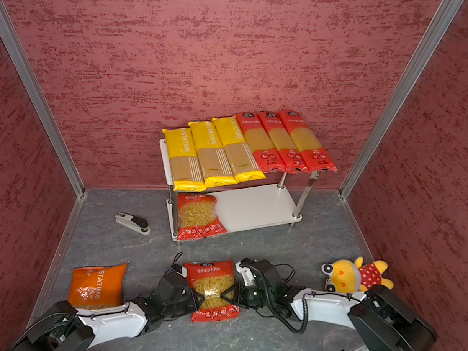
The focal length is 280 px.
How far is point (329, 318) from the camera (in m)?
0.569
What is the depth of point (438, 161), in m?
0.787
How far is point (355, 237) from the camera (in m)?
1.093
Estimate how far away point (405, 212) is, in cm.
90.6
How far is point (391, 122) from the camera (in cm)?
98.1
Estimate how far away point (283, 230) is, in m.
1.112
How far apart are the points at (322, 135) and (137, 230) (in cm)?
79.5
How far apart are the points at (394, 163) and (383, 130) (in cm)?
13.9
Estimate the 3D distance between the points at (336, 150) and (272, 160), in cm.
48.3
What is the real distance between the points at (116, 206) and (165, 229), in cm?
25.0
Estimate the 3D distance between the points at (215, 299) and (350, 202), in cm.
80.4
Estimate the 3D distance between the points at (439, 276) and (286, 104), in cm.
69.1
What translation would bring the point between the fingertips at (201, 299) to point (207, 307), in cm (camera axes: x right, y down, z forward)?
1.8, 1.6, -3.3
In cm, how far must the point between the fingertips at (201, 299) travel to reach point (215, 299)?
4.7
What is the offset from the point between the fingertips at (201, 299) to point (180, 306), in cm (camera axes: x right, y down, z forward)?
-5.6, -1.6, -12.0
